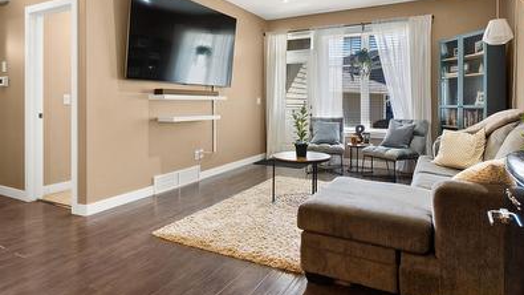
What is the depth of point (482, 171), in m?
1.48
